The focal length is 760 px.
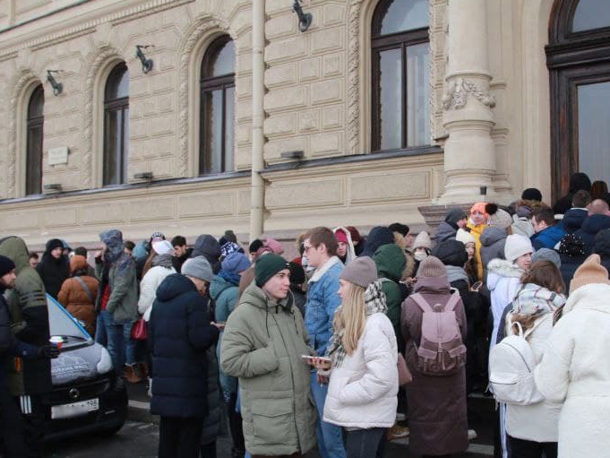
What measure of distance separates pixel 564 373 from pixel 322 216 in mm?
8672

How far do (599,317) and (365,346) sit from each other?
1350 mm

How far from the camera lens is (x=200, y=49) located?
48.8 ft

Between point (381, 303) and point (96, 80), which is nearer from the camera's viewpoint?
point (381, 303)

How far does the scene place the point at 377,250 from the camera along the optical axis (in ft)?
21.1

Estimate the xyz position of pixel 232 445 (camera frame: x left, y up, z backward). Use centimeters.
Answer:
(65, -196, -687)

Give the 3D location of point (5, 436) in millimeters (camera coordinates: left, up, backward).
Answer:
(2350, -1639, -6045)

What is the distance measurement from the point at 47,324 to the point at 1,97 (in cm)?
1413

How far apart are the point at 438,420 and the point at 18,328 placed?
3408 millimetres

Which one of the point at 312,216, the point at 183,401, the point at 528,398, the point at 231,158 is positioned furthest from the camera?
the point at 231,158

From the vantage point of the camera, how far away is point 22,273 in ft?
21.0

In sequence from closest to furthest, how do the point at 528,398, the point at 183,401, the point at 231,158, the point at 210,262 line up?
the point at 528,398 → the point at 183,401 → the point at 210,262 → the point at 231,158

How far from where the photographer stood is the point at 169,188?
48.4ft

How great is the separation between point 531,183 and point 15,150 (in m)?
13.1

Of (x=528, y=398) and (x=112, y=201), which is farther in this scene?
(x=112, y=201)

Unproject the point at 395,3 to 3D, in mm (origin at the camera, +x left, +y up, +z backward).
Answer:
(-1468, 3635, -12375)

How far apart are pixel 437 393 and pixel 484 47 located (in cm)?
596

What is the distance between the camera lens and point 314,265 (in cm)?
555

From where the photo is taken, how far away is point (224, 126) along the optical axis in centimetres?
1475

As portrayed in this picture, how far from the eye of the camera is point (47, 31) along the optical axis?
17629 mm

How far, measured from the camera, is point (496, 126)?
1034 centimetres

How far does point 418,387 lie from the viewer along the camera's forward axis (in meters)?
5.58

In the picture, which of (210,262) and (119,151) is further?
(119,151)
